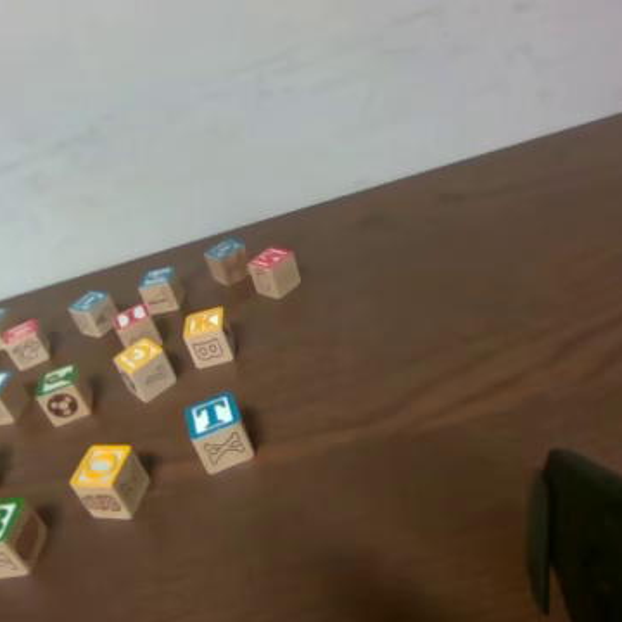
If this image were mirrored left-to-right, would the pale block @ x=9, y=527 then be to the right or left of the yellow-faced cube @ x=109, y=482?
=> right
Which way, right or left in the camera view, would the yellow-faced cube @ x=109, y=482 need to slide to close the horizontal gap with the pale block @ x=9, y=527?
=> left
